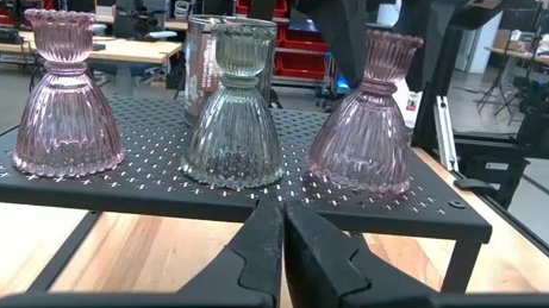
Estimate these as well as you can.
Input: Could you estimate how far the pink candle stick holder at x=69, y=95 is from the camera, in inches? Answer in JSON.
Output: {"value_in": 8.5}
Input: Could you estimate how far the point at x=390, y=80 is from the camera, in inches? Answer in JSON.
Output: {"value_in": 9.1}
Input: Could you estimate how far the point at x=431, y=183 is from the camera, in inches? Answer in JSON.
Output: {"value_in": 10.5}
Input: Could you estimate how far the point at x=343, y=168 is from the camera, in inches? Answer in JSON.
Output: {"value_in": 9.3}
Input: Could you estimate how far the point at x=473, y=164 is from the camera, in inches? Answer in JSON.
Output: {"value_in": 31.4}
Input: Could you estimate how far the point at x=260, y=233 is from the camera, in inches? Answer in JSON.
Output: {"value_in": 3.2}
